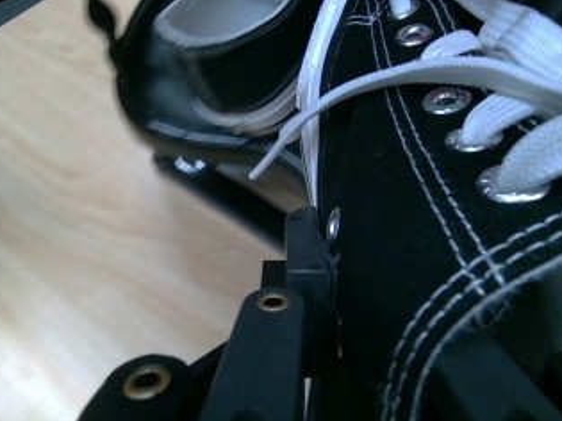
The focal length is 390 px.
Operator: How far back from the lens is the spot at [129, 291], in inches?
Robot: 11.8in
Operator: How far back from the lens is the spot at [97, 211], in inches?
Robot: 13.0in
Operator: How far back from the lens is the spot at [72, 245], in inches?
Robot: 12.5in
